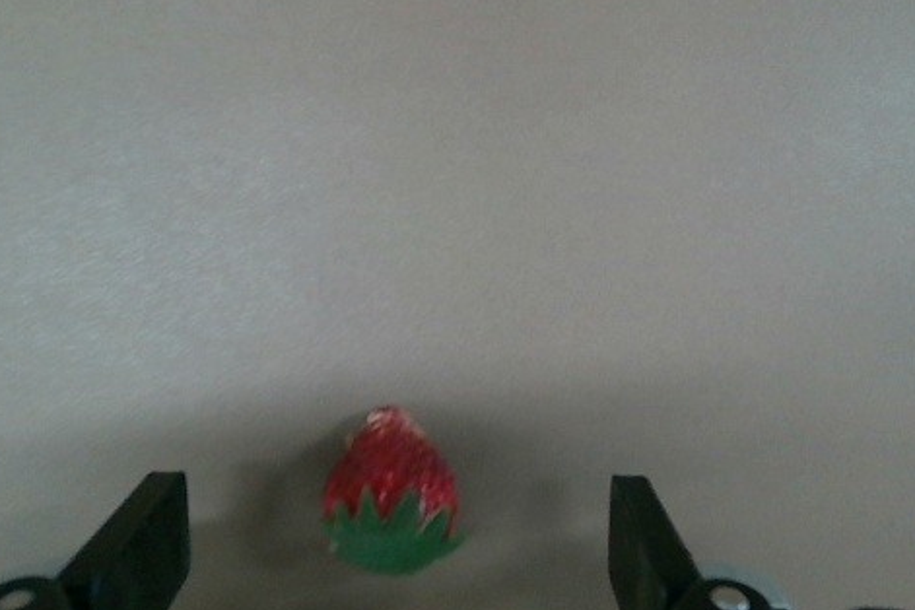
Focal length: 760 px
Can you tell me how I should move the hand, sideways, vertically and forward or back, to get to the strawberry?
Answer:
Left by 0.2 cm / up by 0.0 cm / back by 0.0 cm
